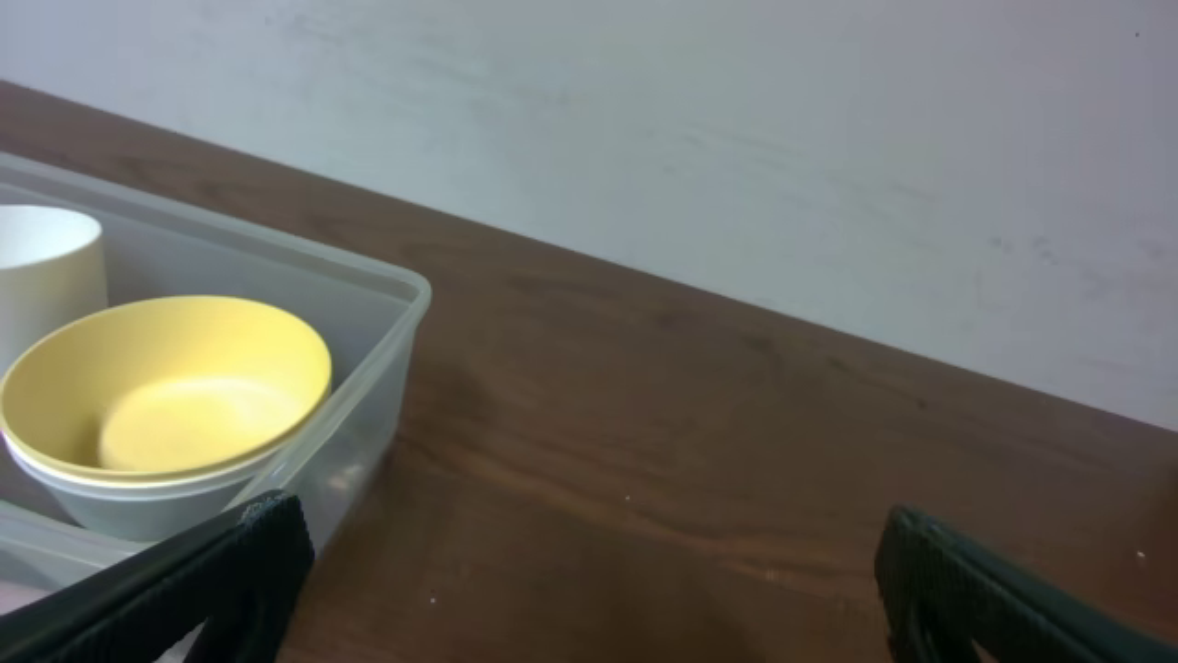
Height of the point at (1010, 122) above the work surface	22.2 centimeters
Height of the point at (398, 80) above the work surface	11.6 centimeters
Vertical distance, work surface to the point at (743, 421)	0.0 centimeters
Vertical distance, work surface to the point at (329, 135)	4.2 centimeters
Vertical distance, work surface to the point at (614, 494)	0.0 centimeters
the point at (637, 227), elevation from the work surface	4.5 centimeters
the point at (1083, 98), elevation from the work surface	25.1 centimeters
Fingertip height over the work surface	17.0 centimeters
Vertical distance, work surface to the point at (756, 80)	20.0 centimeters
